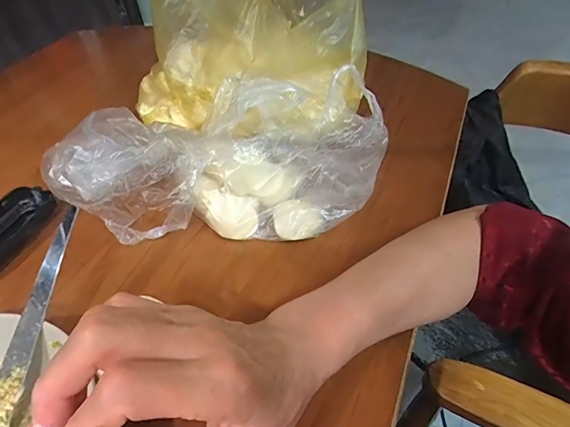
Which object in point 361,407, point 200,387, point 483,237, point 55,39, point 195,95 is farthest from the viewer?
point 55,39

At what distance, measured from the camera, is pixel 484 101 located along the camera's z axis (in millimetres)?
835

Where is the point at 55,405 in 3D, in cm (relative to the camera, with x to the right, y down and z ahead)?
(-9.6, 8.0, 16.7)

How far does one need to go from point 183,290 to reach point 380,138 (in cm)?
27.2

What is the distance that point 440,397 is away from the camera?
447 millimetres

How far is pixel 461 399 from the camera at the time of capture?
43.8 centimetres

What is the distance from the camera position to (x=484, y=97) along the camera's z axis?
2.793ft

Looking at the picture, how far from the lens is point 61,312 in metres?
0.348

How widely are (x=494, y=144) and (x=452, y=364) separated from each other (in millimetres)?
476

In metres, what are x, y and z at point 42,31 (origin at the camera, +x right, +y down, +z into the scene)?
(-0.682, -0.513, 1.132)

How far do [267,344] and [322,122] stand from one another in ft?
0.916

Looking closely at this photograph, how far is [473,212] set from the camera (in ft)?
1.166

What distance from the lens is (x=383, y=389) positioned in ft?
0.965

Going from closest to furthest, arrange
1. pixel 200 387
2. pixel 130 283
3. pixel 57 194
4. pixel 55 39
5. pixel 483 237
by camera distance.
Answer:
pixel 200 387 < pixel 483 237 < pixel 130 283 < pixel 57 194 < pixel 55 39

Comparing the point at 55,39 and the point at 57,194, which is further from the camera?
the point at 55,39

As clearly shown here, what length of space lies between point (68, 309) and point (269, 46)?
0.334 m

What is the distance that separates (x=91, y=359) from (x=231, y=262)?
207 mm

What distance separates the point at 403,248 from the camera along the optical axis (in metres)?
0.318

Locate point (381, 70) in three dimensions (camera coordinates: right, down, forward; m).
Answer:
(0.158, -0.235, 0.660)

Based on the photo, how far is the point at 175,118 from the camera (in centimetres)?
51.4

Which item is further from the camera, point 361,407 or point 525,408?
point 525,408

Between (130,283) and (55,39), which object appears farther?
(55,39)

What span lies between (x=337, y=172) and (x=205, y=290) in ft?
0.573
